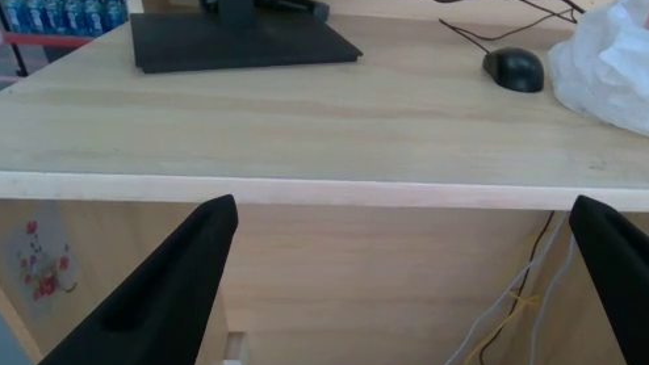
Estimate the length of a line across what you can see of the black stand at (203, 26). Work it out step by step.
Actual size ≈ 21.8 cm
Opposite edges: (132, 30), (320, 20)
Size in pixels = √((320 − 132)² + (30 − 20)²) = 188 px
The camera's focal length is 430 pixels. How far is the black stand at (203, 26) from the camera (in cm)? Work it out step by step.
Depth = focal length × actual size ÷ size in pixels = 430 × 21.8 ÷ 188 = 49.9 cm
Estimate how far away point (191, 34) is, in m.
0.46
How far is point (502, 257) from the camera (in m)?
0.96
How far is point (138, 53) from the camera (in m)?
0.41
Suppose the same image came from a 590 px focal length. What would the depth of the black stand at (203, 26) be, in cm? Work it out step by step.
Depth = focal length × actual size ÷ size in pixels = 590 × 21.8 ÷ 188 = 68.4 cm
